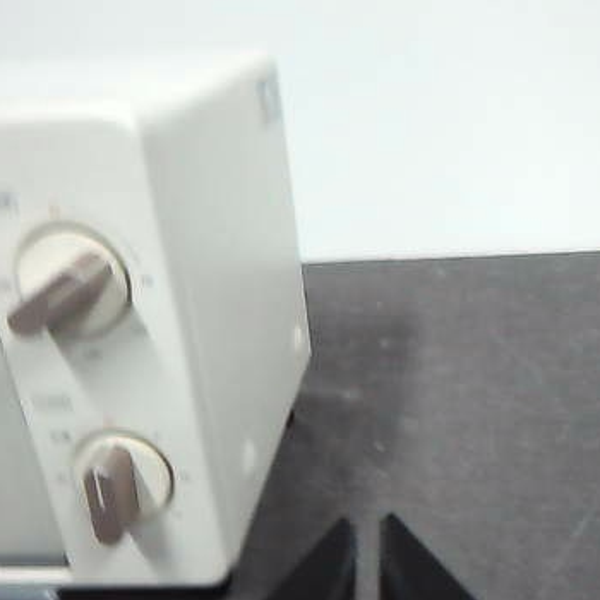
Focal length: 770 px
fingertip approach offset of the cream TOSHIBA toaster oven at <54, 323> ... 5.0 in
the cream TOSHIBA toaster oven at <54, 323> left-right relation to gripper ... left
